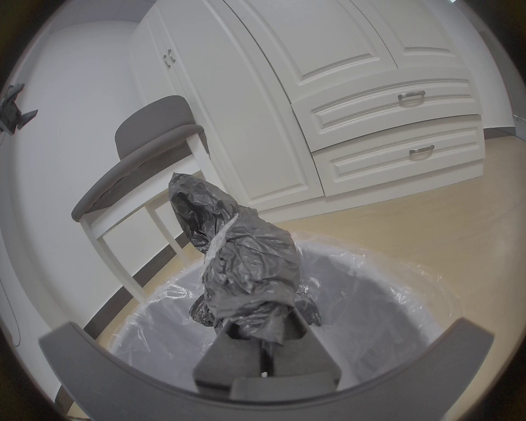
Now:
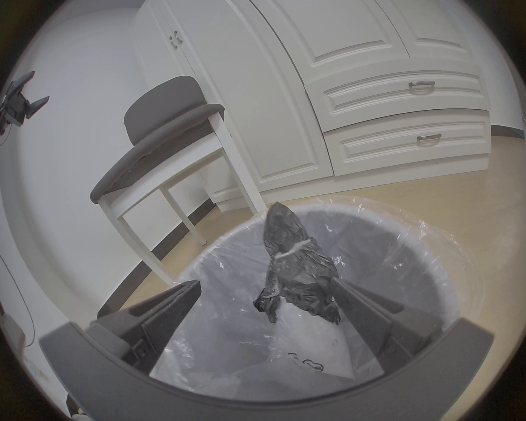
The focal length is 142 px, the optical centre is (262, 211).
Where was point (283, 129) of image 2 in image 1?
[271, 150]
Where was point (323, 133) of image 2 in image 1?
[311, 153]
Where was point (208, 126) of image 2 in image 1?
[186, 148]
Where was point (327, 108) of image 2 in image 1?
[315, 127]
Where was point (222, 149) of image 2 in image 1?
[200, 171]
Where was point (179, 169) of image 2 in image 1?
[156, 192]
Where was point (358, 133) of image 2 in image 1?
[347, 151]
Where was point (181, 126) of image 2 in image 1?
[158, 148]
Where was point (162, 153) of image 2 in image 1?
[140, 175]
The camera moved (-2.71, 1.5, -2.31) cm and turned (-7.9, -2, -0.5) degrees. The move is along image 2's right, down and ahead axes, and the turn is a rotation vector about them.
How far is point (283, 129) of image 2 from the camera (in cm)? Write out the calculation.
Same point in image 1: (271, 150)
Lens distortion: too large to triangulate
Estimated depth ≈ 51.2 cm
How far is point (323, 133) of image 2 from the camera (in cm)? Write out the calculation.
Same point in image 1: (311, 153)
Lens distortion: too large to triangulate
Estimated depth ≈ 45.6 cm
